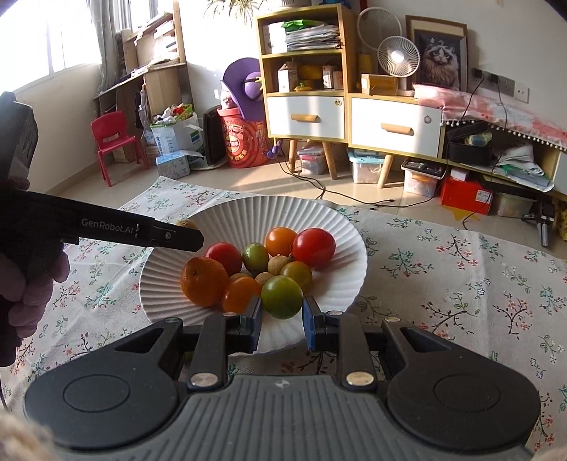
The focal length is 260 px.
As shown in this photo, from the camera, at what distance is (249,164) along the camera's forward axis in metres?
1.360

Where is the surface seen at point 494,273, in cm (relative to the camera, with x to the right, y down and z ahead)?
(22.9, 3.5, 21.3)

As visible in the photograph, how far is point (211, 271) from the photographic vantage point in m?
0.200

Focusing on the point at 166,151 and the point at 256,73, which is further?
the point at 166,151

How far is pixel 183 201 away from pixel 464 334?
0.425m

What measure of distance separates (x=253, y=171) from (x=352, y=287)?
1206mm

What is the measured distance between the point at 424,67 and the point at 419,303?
43.98 inches

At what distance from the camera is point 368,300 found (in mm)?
222

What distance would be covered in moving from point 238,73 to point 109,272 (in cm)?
115.4

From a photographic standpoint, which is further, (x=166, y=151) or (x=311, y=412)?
(x=166, y=151)

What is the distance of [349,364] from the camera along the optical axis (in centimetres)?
6.2

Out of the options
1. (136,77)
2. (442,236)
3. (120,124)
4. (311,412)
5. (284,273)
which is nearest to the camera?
(311,412)

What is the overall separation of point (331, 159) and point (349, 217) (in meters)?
0.870

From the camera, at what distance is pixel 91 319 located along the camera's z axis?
229 mm

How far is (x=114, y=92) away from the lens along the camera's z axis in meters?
1.626

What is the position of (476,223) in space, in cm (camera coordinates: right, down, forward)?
(74.4, -6.5, 80.2)

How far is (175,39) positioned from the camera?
1.298m

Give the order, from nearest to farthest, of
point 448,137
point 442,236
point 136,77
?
point 442,236 < point 448,137 < point 136,77

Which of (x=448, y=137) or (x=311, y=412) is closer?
(x=311, y=412)

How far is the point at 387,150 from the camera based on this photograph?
3.059ft

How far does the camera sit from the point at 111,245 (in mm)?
338

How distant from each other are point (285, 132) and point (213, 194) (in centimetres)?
80.7

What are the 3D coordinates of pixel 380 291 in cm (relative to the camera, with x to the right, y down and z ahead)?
(9.1, 4.6, 22.9)
